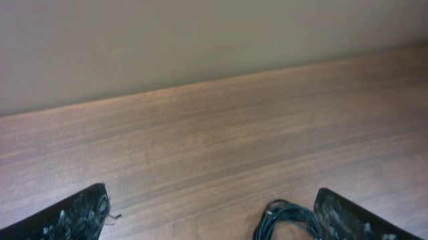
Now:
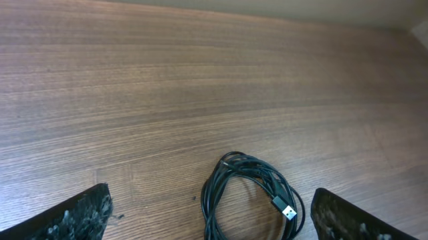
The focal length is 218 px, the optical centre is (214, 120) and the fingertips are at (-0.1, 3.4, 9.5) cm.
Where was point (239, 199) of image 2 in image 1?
out of view
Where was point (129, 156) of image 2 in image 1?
[194, 211]
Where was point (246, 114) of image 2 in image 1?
[284, 163]
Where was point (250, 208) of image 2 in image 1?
out of view
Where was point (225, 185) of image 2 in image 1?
[272, 231]
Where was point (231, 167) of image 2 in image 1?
[275, 215]
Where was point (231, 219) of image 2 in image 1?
out of view
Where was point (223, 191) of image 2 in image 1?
[271, 237]
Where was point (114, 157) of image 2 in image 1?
[183, 213]
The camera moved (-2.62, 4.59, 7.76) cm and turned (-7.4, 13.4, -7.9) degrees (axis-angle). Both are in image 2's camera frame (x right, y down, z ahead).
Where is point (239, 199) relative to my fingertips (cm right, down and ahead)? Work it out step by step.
In image 1: out of view, so can't triangulate
Depth ≈ 27.6 cm
Right of the camera = (x - centre x) · depth / focal length = (239 - 214) · 27.6 / 218 = 3.2 cm
Down from the camera = (y - centre y) · depth / focal length = (199 - 120) · 27.6 / 218 = 10.0 cm
Offset = (right, down, depth) - fingertips = (3.2, 10.0, 27.6) - (-0.1, 3.4, 9.5) = (3.3, 6.6, 18.1) cm
If I closed now, would that point be between the fingertips? no
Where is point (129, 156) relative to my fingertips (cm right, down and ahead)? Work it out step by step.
In image 1: (194, 211)
Lens distortion: small, but there's too little parallax to triangulate reliably
Depth ≈ 25.8 cm
Right of the camera = (x - centre x) · depth / focal length = (129 - 214) · 25.8 / 218 = -10.1 cm
Down from the camera = (y - centre y) · depth / focal length = (156 - 120) · 25.8 / 218 = 4.3 cm
Offset = (right, down, depth) - fingertips = (-10.1, 4.3, 25.8) - (-0.1, 3.4, 9.5) = (-10.0, 0.9, 16.3) cm
If I closed now, would that point be between the fingertips? no
